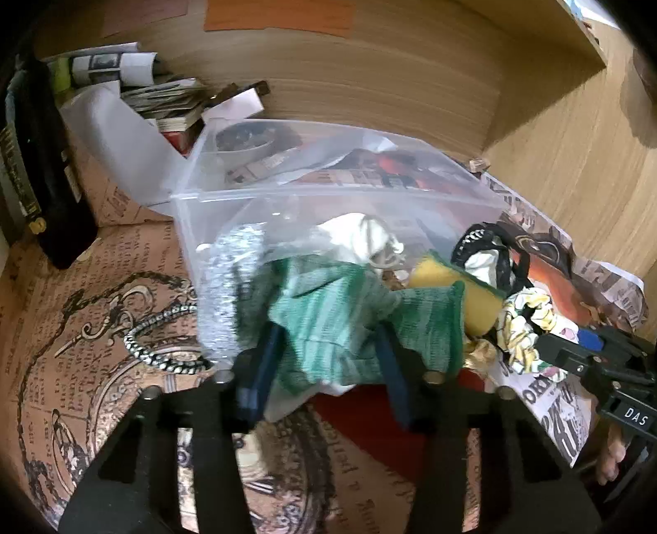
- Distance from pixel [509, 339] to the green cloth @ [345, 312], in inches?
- It comes to 5.3 inches.
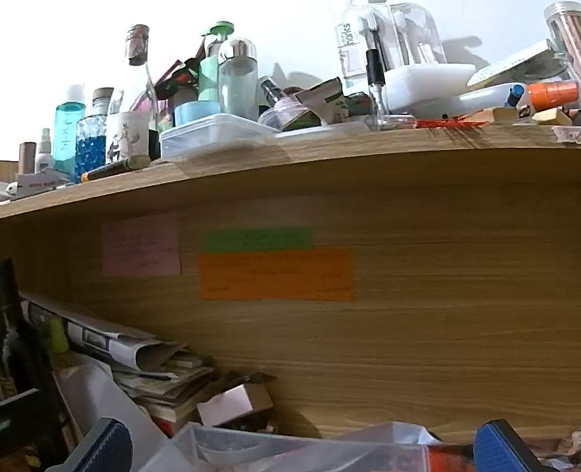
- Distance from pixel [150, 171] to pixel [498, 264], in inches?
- It comes to 14.6 inches.
